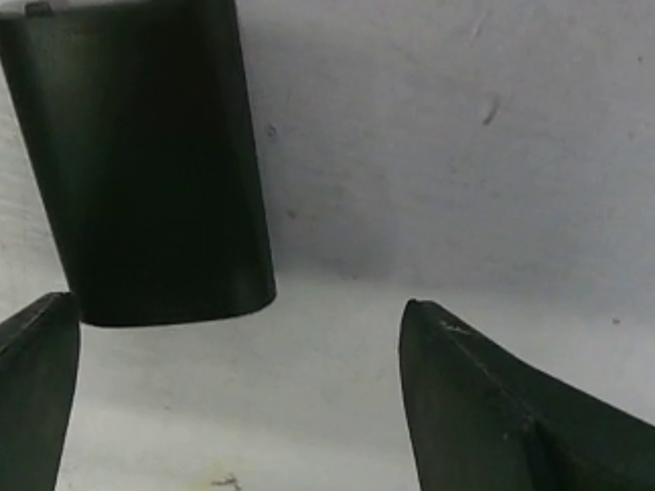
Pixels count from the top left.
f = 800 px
Query: how far away is the point at pixel (138, 159) from the camera in this shot
Roughly is fine.
Result: About 127 mm
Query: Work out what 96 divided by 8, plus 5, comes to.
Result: It comes to 17.
Query: What's the range from the camera to point (451, 270)? Roughly is fine.
Result: About 161 mm
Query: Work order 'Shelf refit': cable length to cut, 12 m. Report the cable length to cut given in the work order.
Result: The cable length to cut is 12 m.
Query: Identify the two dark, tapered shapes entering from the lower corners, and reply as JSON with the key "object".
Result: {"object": "gripper fingers"}
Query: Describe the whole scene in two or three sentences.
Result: A dark, smooth, roughly rectangular object with rounded lower corners lies on a pale, scuffed surface. Two dark gripper fingers reach in from the lower left and lower right. The surface has a few small specks and marks on it.
Query: Point (203, 114) — depth? Roughly is fine.
Result: About 125 mm
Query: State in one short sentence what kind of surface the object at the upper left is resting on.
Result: The dark object is on a pale, scuffed surface.
